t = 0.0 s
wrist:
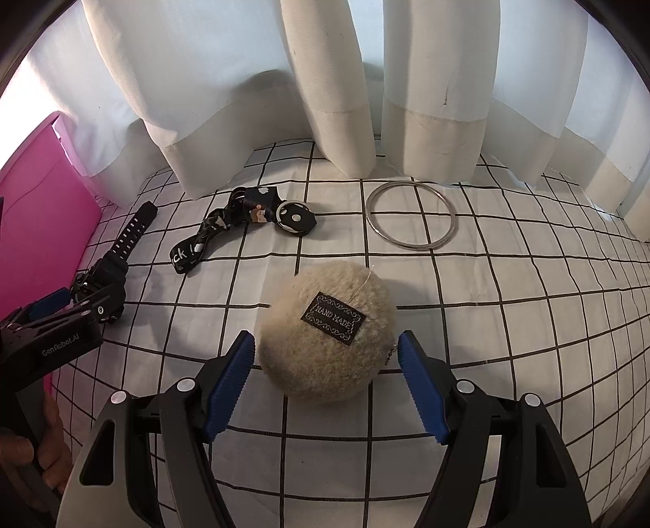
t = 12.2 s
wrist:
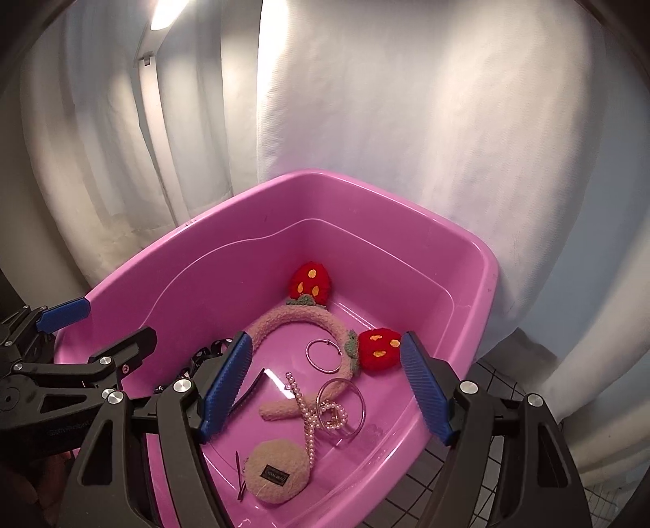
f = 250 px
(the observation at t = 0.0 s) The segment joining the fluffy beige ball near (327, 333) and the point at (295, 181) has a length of 16cm.
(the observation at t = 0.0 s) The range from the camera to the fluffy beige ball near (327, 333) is 10cm.
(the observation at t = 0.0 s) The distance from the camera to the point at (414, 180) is 20cm.
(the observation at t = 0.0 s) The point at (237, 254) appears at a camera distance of 18cm.
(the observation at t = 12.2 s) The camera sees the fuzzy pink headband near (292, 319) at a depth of 35cm.
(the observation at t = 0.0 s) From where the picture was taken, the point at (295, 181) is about 21cm away.
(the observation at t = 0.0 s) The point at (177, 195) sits 23cm from the camera.
